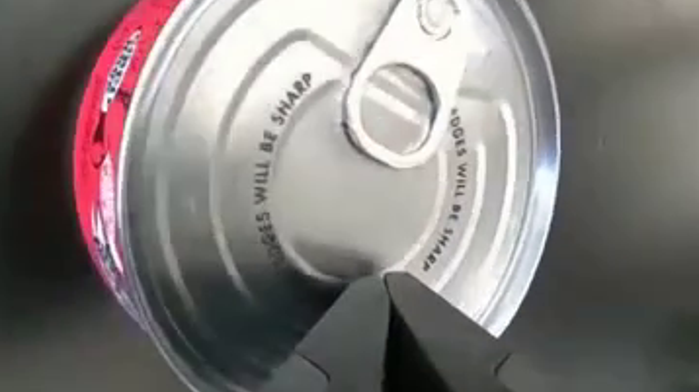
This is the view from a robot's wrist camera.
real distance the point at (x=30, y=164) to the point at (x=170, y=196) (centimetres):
3
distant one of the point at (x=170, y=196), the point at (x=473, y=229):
point at (x=473, y=229)
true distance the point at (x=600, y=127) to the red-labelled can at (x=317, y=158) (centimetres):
11
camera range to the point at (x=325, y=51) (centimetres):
10
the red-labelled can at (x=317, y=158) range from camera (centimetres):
10
